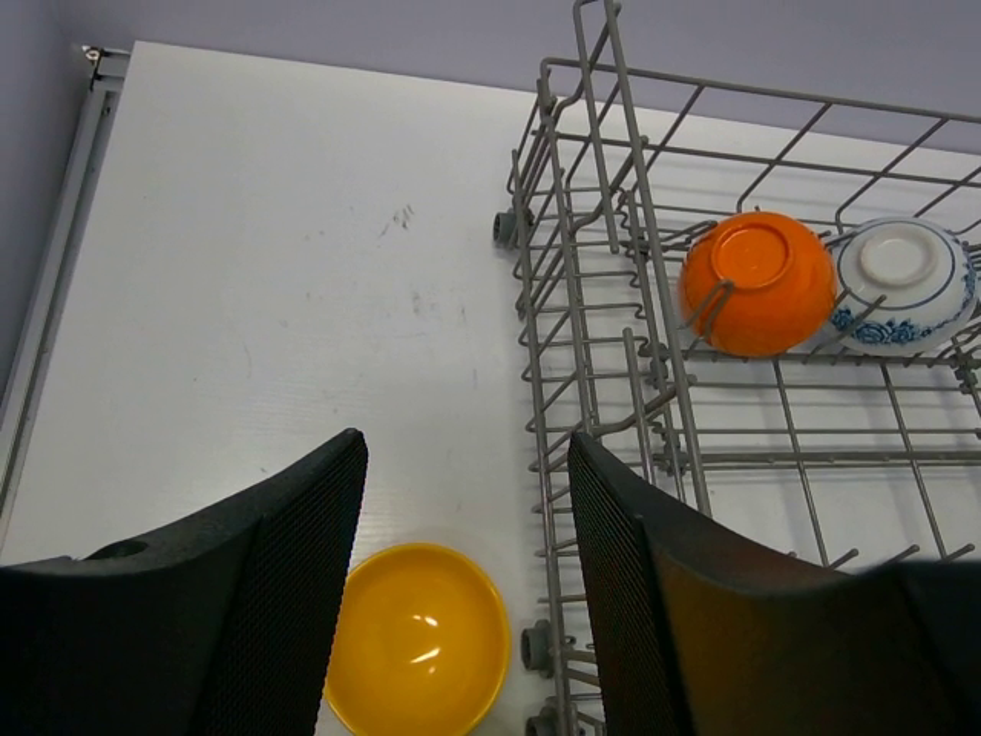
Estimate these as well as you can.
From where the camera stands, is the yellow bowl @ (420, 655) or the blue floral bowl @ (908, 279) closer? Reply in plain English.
Between the yellow bowl @ (420, 655) and the blue floral bowl @ (908, 279), the one closer to the camera is the yellow bowl.

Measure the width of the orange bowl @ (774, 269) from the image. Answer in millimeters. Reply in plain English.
The breadth of the orange bowl @ (774, 269) is about 107 mm.

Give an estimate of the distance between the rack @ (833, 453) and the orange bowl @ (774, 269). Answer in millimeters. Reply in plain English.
The rack @ (833, 453) and the orange bowl @ (774, 269) sit about 171 mm from each other.

